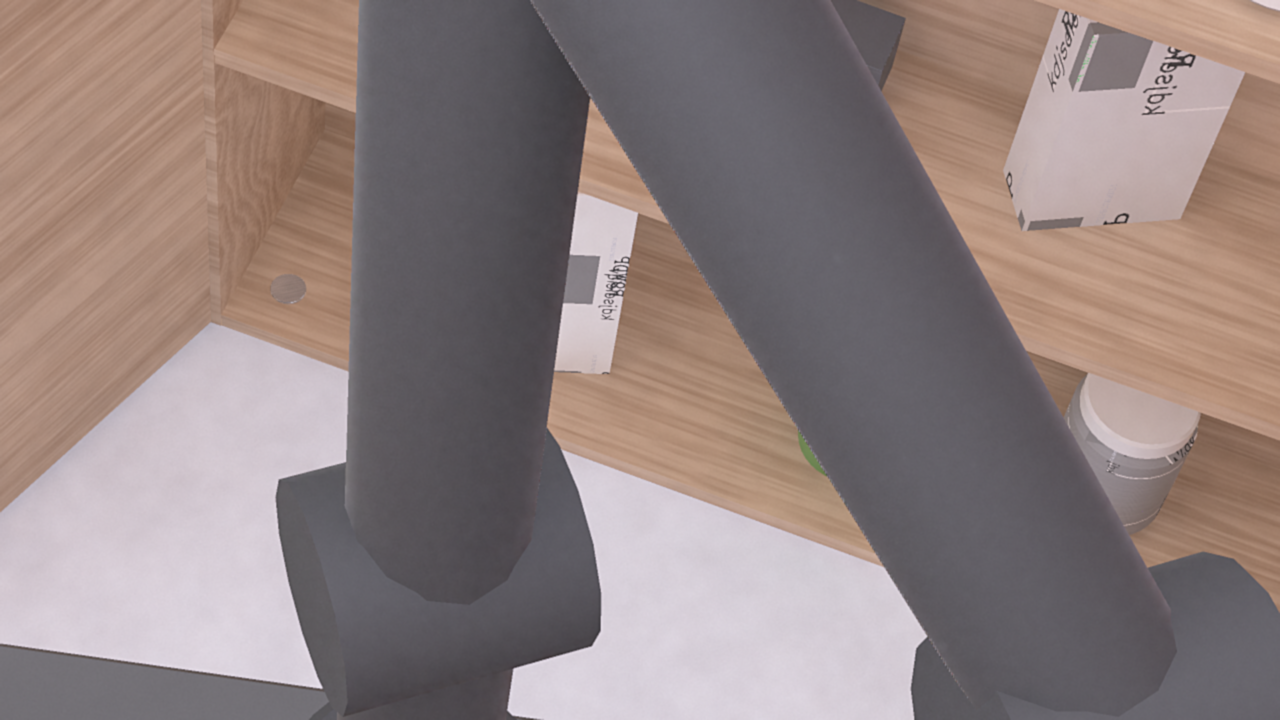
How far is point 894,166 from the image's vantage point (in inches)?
18.69

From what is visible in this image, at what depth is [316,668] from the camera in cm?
65.9

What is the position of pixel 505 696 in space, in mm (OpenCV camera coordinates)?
(-33, 82, 687)

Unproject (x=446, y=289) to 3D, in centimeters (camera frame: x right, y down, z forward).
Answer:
(-3.6, -1.3, 52.8)

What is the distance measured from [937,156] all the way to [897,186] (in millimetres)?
1106

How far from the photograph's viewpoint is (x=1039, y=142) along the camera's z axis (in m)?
1.50

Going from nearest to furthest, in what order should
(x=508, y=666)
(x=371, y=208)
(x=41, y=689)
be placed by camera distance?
(x=371, y=208) < (x=508, y=666) < (x=41, y=689)

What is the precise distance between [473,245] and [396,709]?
7.27 inches

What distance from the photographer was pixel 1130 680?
527mm

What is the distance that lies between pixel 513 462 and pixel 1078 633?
13.0cm

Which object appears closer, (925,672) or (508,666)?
(925,672)

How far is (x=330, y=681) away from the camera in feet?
2.11

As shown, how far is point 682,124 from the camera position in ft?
1.50

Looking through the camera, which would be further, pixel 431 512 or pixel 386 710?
pixel 386 710

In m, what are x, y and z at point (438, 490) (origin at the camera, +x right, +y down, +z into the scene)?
(-0.042, 0.027, 0.585)

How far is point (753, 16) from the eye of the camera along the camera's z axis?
0.45 m

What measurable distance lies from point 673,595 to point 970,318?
1226 mm

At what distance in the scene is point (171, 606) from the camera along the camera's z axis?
1.67 meters

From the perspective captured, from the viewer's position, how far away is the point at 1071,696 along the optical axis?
52.5 centimetres

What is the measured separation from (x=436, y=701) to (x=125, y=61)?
89.6cm

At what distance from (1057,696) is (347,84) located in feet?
3.54

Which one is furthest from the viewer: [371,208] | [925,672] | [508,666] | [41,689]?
[41,689]

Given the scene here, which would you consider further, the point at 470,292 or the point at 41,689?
the point at 41,689
